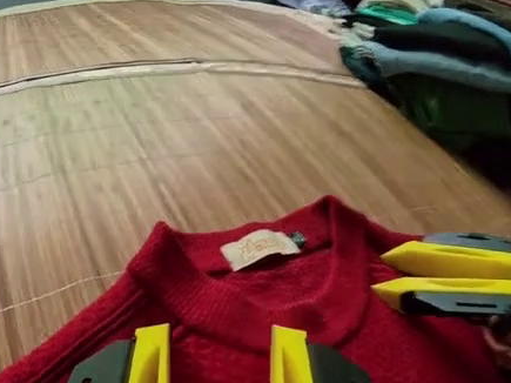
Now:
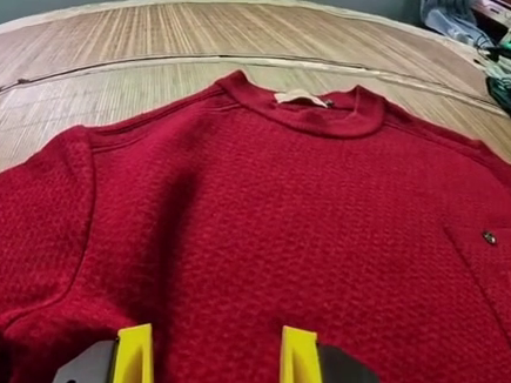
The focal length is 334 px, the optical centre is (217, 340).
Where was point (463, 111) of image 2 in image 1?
[311, 91]
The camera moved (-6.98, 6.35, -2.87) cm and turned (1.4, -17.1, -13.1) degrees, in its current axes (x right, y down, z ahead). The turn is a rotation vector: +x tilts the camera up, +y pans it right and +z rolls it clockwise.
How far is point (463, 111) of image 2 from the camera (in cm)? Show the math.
In image 1: (311, 91)
Lens distortion: too large to triangulate
Depth ≈ 39.9 cm
